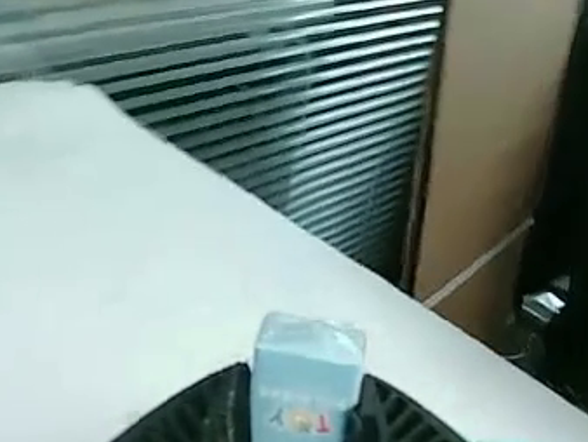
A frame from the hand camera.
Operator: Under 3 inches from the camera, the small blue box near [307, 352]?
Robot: Nope
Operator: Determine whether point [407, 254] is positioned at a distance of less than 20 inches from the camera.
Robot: Nope
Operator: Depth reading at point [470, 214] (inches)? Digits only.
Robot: 47.8
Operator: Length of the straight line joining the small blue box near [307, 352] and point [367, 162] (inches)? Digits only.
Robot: 39.4
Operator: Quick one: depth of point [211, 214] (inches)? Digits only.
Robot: 22.9
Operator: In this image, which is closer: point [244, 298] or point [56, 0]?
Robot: point [244, 298]
